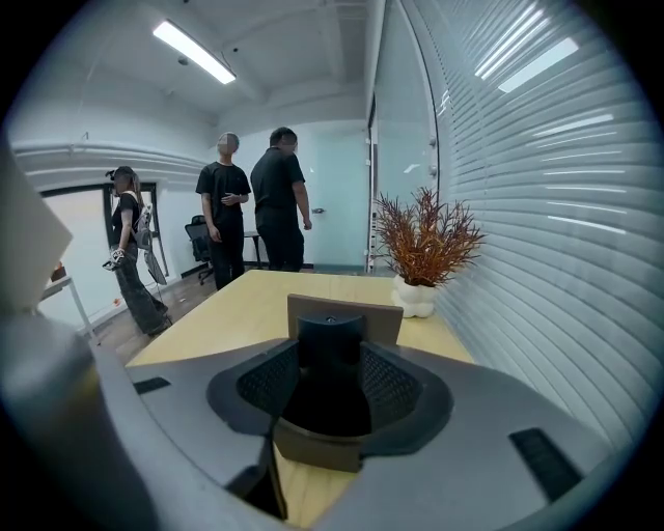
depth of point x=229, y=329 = 275 millimeters
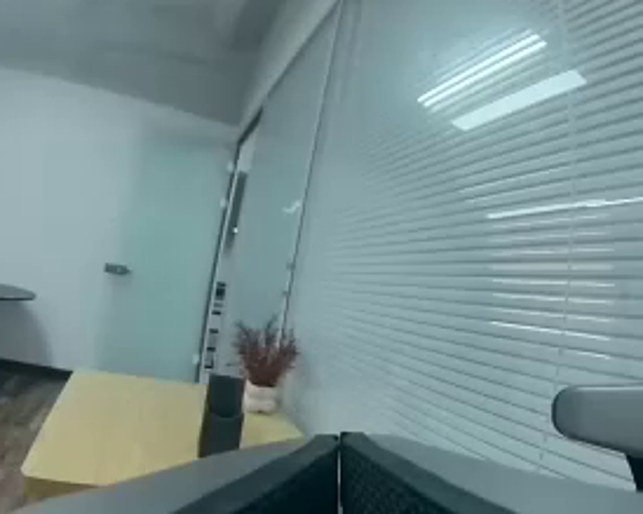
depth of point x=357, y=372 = 815 millimeters
